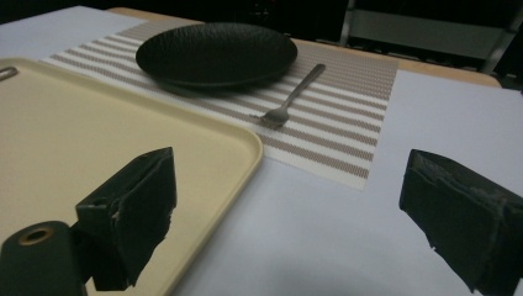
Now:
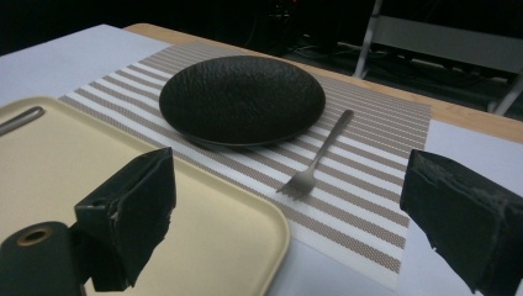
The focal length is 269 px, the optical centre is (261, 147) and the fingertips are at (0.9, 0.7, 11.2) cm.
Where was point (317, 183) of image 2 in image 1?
[291, 117]
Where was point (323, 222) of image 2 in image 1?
[296, 145]
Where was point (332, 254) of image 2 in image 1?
[303, 167]
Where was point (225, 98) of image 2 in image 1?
[201, 55]
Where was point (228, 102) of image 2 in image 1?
[204, 59]
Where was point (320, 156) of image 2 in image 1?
[293, 97]
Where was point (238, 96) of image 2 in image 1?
[214, 55]
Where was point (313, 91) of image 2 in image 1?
[286, 48]
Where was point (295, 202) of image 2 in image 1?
[269, 131]
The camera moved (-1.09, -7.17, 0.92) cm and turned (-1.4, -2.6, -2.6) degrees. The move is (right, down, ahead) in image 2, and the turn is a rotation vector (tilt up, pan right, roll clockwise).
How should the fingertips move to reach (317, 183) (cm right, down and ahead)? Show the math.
In image 1: (291, 117)
Lens distortion: small
With the camera's turn undone = (291, 117) rotated by (1.4, 2.6, 2.6) degrees = (305, 112)
Parallax in y = 112 - 183 = -71 px
Pixels from centre = 112 - 147 = -35 px
Depth = (focal length * move down - pixels from centre * move ahead) / parallax = (269 * (-7.17) - (-35) * 0.92) / (-71) = (-1928.73 - (-32.2)) / (-71) = -1896.53 / (-71) = 26.7 cm
Right of the camera = (x - centre x) * depth / focal length = (317 - 261) * 26.7 / 269 = 5.6 cm
Down from the camera = (y - centre y) * depth / focal length = (183 - 147) * 26.7 / 269 = 3.6 cm
Offset = (right, down, depth) - fingertips = (5.6, 3.6, 26.7) - (0.9, 0.7, 11.2) = (4.7, 2.9, 15.5) cm
Would the fingertips close on that exact spot? no
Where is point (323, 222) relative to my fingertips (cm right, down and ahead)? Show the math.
In image 1: (296, 145)
Lens distortion: small
With the camera's turn undone = (296, 145) rotated by (1.4, 2.6, 2.6) degrees = (309, 140)
Parallax in y = 140 - 222 = -82 px
Pixels from centre = 140 - 147 = -7 px
Depth = (focal length * move down - pixels from centre * move ahead) / parallax = (269 * (-7.17) - (-7) * 0.92) / (-82) = (-1928.73 - (-6.44)) / (-82) = -1922.29 / (-82) = 23.4 cm
Right of the camera = (x - centre x) * depth / focal length = (323 - 261) * 23.4 / 269 = 5.4 cm
Down from the camera = (y - centre y) * depth / focal length = (222 - 147) * 23.4 / 269 = 6.5 cm
Offset = (right, down, depth) - fingertips = (5.4, 6.5, 23.4) - (0.9, 0.7, 11.2) = (4.5, 5.8, 12.2) cm
Would the fingertips close on that exact spot? no
